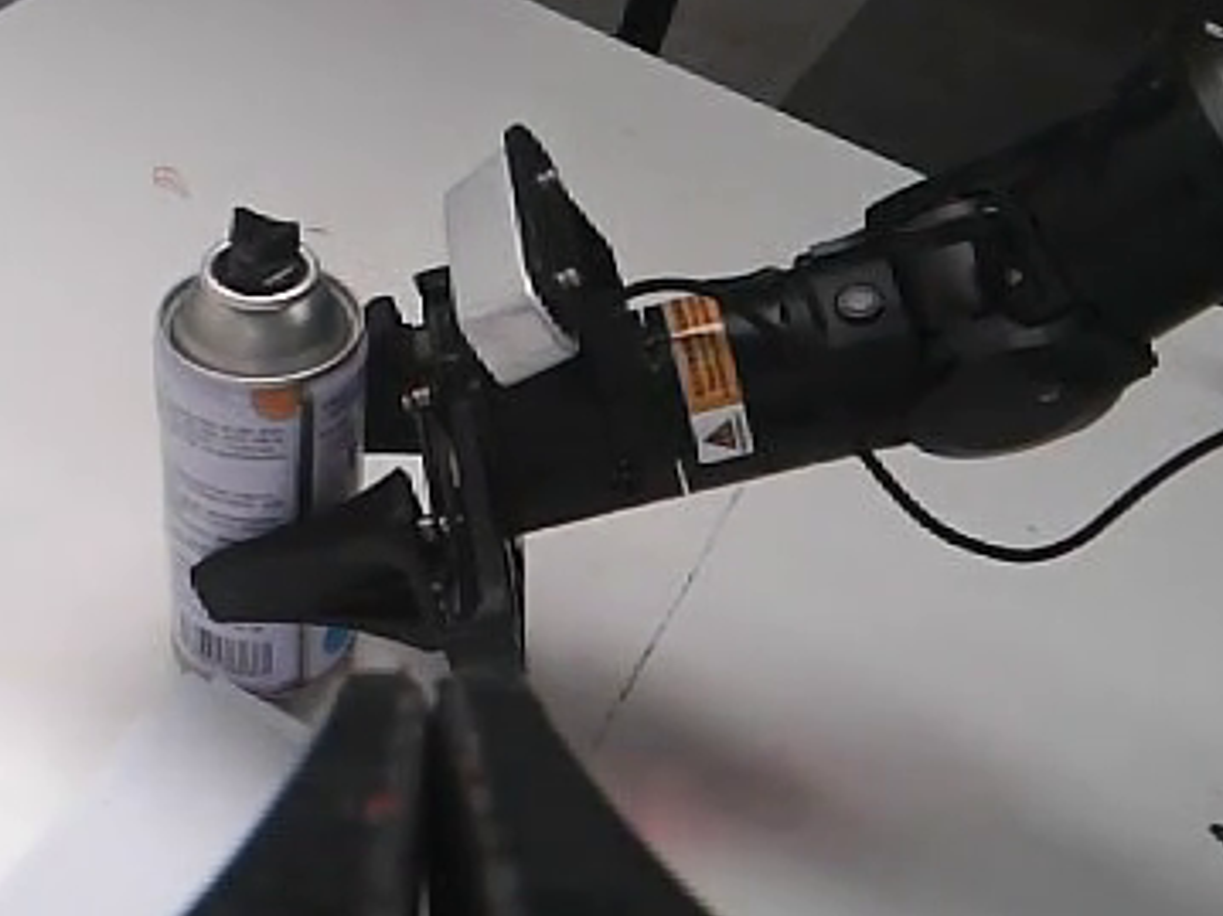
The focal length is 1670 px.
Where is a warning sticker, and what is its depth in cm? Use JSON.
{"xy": [703, 366], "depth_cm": 41.8}
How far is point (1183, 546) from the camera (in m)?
0.687
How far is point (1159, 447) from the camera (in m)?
0.732
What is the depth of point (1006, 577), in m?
0.651
